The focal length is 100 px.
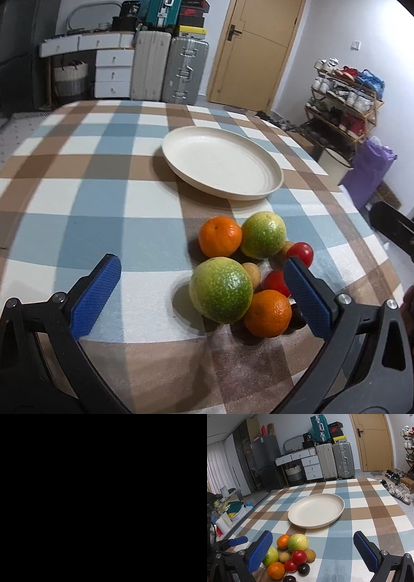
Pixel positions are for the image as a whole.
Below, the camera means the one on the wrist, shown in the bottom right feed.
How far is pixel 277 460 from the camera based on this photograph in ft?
7.53

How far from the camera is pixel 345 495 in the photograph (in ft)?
1.51

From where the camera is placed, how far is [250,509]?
930 mm

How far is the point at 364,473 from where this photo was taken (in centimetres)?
223.6

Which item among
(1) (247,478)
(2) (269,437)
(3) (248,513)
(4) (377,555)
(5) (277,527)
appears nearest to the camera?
(4) (377,555)

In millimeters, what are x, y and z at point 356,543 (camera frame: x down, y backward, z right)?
(54, -100, 55)

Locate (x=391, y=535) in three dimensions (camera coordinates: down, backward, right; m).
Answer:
(0.100, -0.193, 0.230)

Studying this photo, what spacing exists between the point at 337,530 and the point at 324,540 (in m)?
0.05

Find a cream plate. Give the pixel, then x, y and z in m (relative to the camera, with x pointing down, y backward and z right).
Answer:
(316,510), at (0.052, -0.399, 0.025)

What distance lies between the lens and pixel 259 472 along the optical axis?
259.9 centimetres

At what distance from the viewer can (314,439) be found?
2.02 meters

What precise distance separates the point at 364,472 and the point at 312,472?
4.658ft

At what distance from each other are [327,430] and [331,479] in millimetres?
1148

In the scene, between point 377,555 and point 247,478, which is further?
point 247,478

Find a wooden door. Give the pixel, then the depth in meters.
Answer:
(372,432), 1.773 meters

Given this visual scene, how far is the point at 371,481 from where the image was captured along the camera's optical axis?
54.0 centimetres

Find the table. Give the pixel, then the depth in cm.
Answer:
[380, 521], 25.1 cm

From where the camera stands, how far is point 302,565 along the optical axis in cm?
17.9

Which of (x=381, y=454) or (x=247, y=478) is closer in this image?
(x=381, y=454)

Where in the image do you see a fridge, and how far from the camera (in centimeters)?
(263, 461), 236.8 centimeters

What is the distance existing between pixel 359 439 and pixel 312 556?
2749 mm
